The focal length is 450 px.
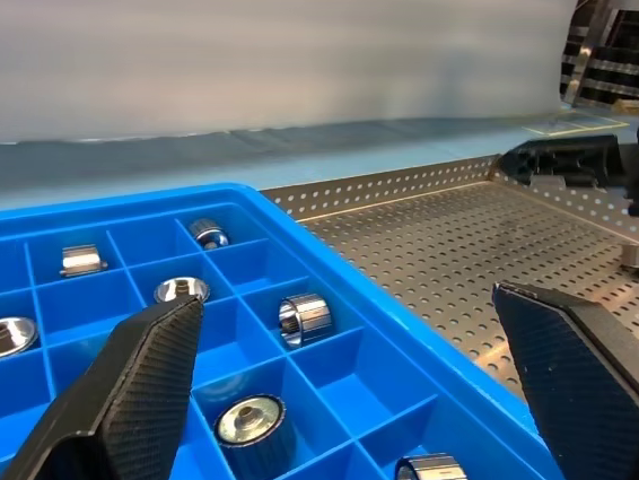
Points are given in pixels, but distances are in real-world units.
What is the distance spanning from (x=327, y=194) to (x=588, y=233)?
0.298 meters

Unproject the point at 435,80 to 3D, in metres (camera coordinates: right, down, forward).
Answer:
(0.223, -0.308, 0.869)

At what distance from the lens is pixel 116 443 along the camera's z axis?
0.061 metres

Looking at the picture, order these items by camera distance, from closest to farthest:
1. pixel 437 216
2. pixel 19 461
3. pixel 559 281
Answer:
pixel 19 461, pixel 559 281, pixel 437 216

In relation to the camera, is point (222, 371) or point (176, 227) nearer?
point (222, 371)

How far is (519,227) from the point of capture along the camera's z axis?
49.3cm

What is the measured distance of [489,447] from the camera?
18.6 cm

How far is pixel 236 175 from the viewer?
54.5 centimetres

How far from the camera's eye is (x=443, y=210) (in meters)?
0.510

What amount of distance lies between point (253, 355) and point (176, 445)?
17.0 centimetres

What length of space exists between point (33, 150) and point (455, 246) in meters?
0.512

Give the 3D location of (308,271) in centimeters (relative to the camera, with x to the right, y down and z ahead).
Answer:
(-0.7, 2.0, 28.2)

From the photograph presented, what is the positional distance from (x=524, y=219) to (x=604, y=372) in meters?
0.488

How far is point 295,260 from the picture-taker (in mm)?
295

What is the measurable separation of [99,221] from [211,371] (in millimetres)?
136

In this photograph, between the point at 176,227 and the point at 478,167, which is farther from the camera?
the point at 478,167

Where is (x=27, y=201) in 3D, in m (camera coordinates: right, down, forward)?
(-0.285, -0.038, 0.422)

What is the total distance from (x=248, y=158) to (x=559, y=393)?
554 mm

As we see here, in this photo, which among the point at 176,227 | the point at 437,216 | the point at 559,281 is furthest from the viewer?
the point at 437,216

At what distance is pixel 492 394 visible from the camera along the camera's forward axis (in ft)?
0.618

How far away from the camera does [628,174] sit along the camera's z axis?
299mm

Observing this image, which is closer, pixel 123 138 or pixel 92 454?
pixel 92 454

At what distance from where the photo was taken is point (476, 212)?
1.698 ft
